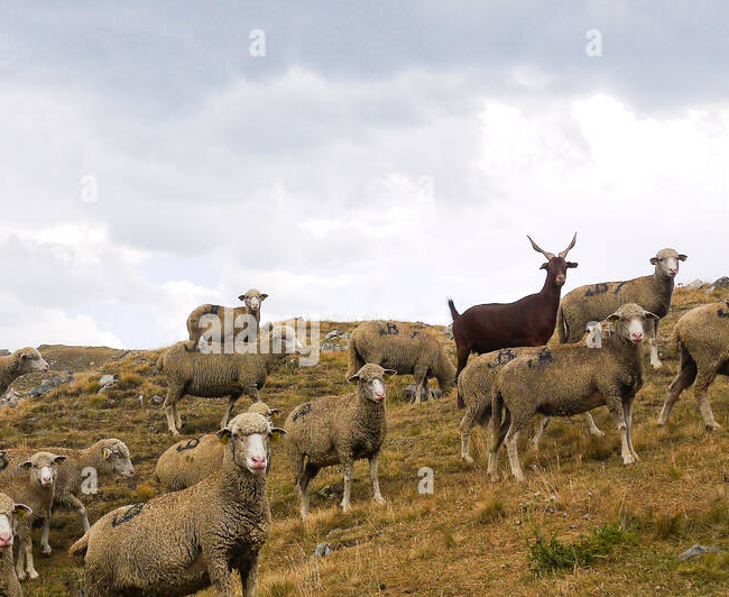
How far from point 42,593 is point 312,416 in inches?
275

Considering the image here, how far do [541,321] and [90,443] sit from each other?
15.1m

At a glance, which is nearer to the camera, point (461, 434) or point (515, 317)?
point (461, 434)

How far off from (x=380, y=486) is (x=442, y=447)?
3.04 m

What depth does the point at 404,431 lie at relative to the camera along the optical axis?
2407 centimetres

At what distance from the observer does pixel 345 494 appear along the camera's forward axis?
17.4m

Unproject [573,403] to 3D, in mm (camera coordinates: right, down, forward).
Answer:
(4086, 2126, 17222)

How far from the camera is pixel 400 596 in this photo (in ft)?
38.4

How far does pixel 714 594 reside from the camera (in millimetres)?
10269

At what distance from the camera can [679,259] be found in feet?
74.6

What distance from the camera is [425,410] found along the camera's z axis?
1035 inches

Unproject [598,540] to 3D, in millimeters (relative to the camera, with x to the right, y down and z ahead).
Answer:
(3290, 3457, 12183)

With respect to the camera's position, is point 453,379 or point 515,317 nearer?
point 515,317

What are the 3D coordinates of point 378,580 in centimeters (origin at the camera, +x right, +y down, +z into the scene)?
(21, 424, 1242)

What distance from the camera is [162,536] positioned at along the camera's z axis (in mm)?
11064

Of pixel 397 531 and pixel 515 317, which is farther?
pixel 515 317

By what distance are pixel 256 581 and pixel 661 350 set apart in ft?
64.5

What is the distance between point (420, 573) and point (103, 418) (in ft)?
69.3

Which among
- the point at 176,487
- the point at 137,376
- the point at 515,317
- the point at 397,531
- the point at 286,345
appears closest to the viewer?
the point at 397,531

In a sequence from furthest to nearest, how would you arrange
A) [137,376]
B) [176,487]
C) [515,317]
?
[137,376] → [515,317] → [176,487]

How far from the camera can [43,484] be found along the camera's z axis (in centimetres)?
1728

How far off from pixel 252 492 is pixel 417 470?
860 cm

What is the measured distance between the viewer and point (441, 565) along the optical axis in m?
12.8
